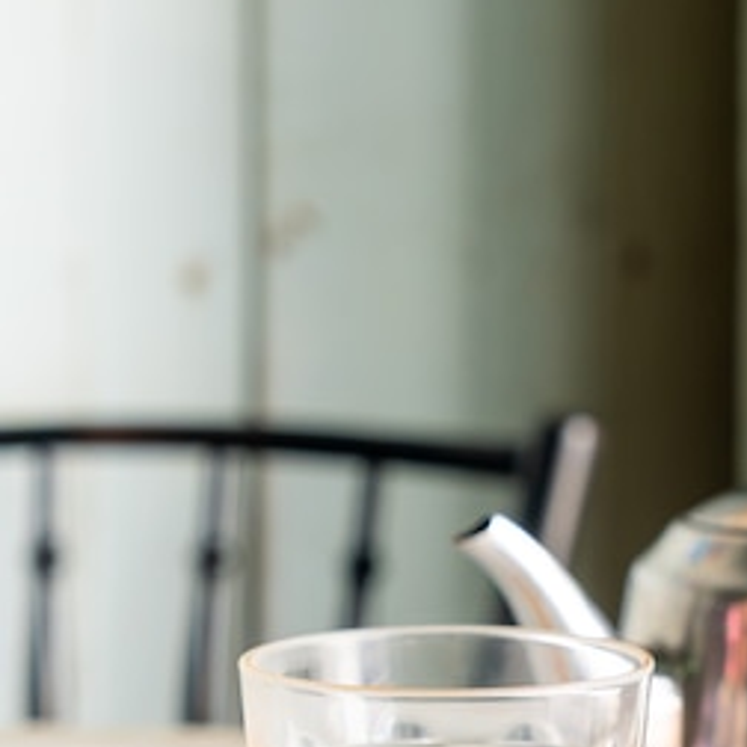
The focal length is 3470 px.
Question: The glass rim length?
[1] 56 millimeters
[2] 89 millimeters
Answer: [2]

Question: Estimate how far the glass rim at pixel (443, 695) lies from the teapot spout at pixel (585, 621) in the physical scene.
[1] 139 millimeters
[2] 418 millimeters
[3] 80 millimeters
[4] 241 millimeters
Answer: [1]

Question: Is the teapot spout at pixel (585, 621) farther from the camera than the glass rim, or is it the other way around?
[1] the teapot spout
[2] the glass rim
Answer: [1]

